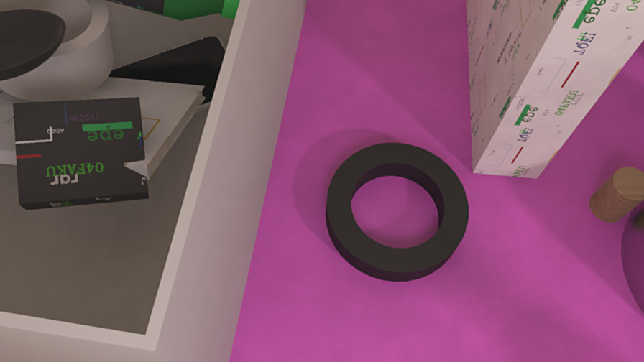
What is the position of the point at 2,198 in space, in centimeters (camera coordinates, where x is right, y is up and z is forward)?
(-26.5, -1.5, 50.7)

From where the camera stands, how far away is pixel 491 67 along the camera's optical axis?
1.660 feet

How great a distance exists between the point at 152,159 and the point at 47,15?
0.140 meters

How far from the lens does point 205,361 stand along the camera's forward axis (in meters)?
0.359

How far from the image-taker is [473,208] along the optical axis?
0.522 meters

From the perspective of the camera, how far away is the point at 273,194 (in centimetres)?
52.1

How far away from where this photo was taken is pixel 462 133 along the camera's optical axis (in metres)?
0.556

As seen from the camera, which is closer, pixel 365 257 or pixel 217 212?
pixel 217 212

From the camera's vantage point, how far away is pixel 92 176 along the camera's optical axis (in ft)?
1.379

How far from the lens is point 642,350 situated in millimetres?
473

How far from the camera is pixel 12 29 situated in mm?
464

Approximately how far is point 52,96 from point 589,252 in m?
0.458

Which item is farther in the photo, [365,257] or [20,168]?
[365,257]

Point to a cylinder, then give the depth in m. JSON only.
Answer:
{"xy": [618, 195], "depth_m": 0.485}

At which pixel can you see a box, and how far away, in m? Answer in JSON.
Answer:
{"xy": [78, 152], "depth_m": 0.421}

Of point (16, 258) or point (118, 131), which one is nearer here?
point (118, 131)

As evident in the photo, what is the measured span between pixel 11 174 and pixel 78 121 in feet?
0.448

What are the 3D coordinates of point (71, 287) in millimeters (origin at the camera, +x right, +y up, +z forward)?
(-195, -83, 475)

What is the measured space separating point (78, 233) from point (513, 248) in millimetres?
356
